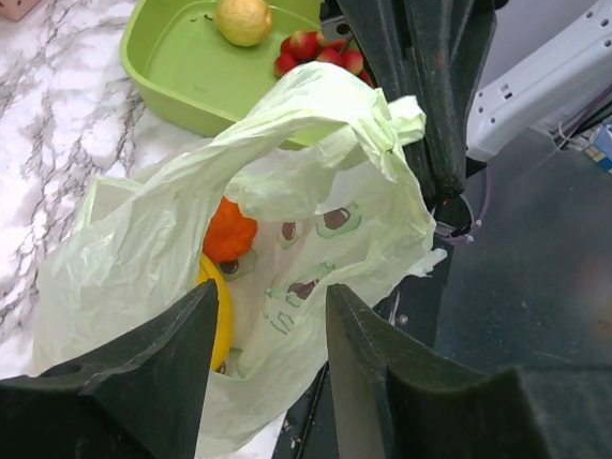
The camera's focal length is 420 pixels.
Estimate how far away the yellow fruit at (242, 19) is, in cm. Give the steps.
True size ≈ 7.4 cm
Edges: (224, 35), (264, 1)
Size in pixels = √((264 − 224)² + (35 − 1)²) = 52 px
Distance from the camera = focal length × true size ÷ size in pixels = 420 × 7.4 ÷ 52 = 59.8 cm
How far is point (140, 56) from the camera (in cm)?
53.8
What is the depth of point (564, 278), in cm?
62.2
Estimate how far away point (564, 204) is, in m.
0.686
